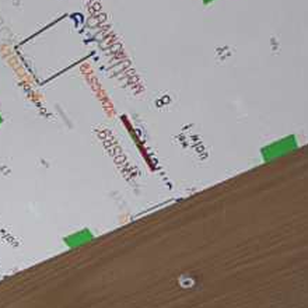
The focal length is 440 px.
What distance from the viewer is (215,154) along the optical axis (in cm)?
27.3

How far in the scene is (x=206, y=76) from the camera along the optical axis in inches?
9.56

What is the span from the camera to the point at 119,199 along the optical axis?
0.28 m

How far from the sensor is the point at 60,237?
28.5cm

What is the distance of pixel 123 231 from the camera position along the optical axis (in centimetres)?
29.4

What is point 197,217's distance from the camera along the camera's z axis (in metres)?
0.30
